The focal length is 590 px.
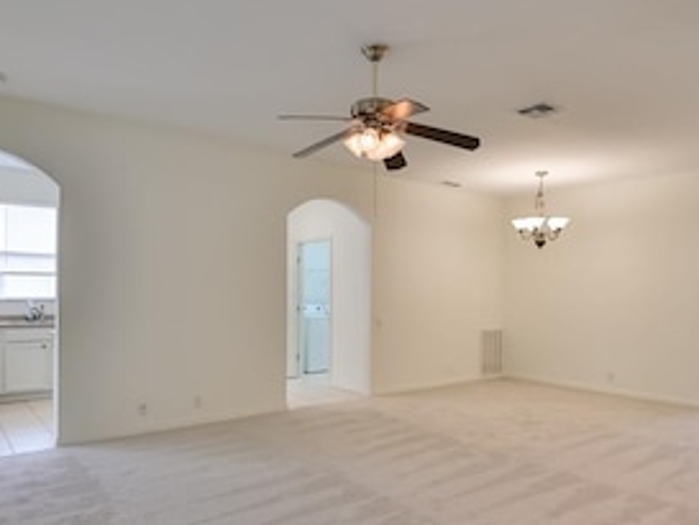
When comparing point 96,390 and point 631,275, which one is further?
point 631,275

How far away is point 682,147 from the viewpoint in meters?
5.72

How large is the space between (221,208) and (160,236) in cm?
70

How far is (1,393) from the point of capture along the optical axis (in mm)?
6817

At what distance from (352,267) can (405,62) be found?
4223 millimetres

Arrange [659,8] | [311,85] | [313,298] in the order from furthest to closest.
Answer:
[313,298]
[311,85]
[659,8]

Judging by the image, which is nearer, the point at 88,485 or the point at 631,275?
the point at 88,485

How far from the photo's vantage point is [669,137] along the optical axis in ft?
17.5

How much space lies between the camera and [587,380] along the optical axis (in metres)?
7.73

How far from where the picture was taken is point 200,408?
225 inches

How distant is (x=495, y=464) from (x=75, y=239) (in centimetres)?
387

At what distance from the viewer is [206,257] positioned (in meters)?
5.75

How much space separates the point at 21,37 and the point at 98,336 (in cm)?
255

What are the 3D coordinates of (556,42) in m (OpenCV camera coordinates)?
(1.19, -1.27, 3.37)

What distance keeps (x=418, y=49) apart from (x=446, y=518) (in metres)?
2.77

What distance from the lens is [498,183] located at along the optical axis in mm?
7733

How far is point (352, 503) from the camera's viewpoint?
3.65 metres

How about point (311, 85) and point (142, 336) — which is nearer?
point (311, 85)

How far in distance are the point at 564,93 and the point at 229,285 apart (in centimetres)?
354

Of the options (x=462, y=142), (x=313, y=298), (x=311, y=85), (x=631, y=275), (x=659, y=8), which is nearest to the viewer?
(x=659, y=8)

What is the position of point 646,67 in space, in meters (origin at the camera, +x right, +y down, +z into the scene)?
(1.88, -1.24, 3.73)

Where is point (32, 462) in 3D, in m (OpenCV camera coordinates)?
(-2.38, 1.50, 4.42)

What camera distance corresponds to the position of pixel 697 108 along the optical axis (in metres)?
4.52
